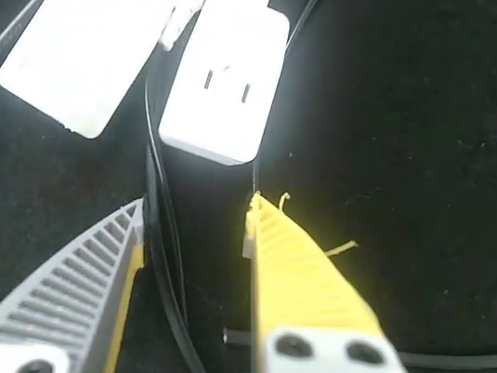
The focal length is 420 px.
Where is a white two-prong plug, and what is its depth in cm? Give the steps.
Pixel: (215, 115)
Edge pixels: (184, 54), (277, 85)
Size in the image = sqrt((277 - 184)^2 + (85 - 54)^2) = 98 px
Real size: about 3.1 cm
Depth = focal length * real size / size in the image = 420 * 3.1 / 98 = 13.3 cm
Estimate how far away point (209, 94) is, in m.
0.13
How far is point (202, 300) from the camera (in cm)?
14.4
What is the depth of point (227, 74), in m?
0.13
